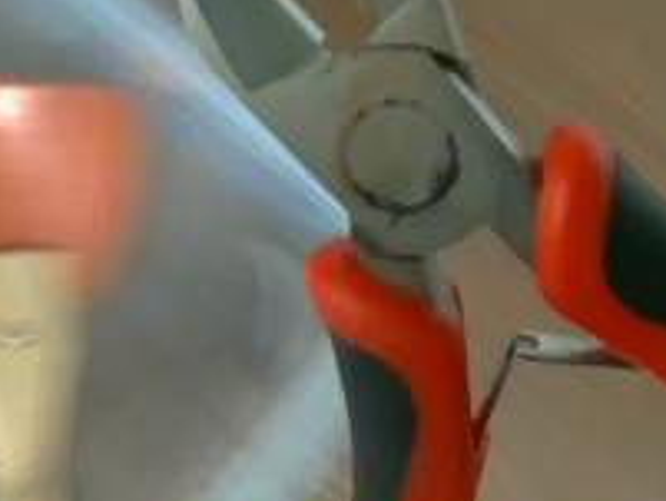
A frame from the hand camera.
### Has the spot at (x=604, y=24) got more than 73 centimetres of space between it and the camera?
no

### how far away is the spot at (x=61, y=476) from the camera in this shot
The z-distance from the camera to the spot at (x=61, y=476) is 37.2 centimetres.

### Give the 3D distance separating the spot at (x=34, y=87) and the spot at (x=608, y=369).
The spot at (x=608, y=369) lies at a distance from the spot at (x=34, y=87) of about 22.1 centimetres.

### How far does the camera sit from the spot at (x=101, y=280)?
From the lens, the spot at (x=101, y=280) is about 37.6 centimetres away.

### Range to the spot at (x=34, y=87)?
Measured from the camera, the spot at (x=34, y=87) is 35.5 centimetres away.

